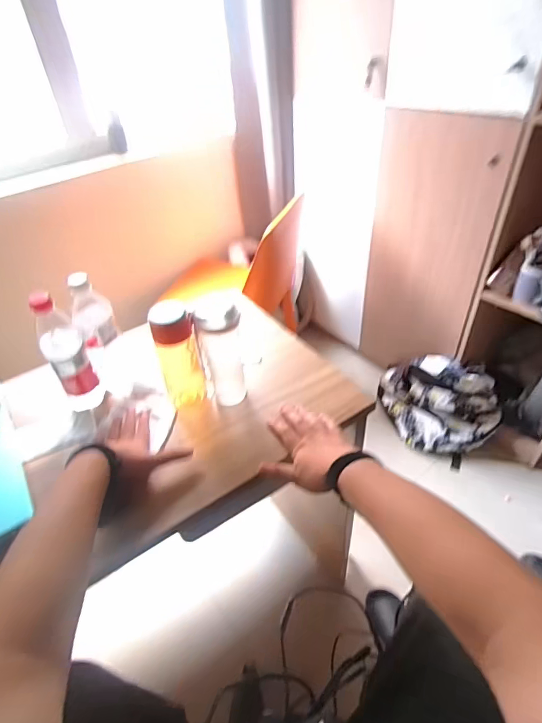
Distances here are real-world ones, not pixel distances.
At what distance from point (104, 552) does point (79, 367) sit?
30.0 centimetres

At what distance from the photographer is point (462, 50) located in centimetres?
106.9

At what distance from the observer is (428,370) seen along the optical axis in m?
1.429

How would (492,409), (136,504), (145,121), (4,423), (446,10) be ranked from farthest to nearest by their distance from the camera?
1. (145,121)
2. (492,409)
3. (446,10)
4. (4,423)
5. (136,504)

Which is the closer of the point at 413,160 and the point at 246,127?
the point at 413,160

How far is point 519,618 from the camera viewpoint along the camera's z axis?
0.310 m

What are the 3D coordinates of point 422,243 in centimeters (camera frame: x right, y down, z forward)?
(50.8, -39.7, 139.9)

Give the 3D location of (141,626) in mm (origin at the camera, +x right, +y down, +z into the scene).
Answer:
(-393, 799, 1231)

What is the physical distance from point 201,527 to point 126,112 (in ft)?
5.054

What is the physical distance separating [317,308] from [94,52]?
1.355 metres

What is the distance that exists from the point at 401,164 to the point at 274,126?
61.3cm

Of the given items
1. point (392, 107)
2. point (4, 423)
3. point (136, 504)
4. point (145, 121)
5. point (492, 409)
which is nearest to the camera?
point (136, 504)

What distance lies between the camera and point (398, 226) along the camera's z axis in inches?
56.56

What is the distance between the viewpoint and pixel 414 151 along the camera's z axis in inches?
50.44

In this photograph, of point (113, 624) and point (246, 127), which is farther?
point (246, 127)

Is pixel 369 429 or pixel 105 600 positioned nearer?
pixel 105 600

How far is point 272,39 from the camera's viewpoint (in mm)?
1470

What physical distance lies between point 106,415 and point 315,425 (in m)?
0.380

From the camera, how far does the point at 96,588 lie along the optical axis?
108.6cm

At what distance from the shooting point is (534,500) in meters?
1.359

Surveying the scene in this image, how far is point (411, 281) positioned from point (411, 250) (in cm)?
11.3

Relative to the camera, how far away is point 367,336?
1.808m

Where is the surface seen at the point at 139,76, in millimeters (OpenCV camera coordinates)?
(-498, -1081, 1511)
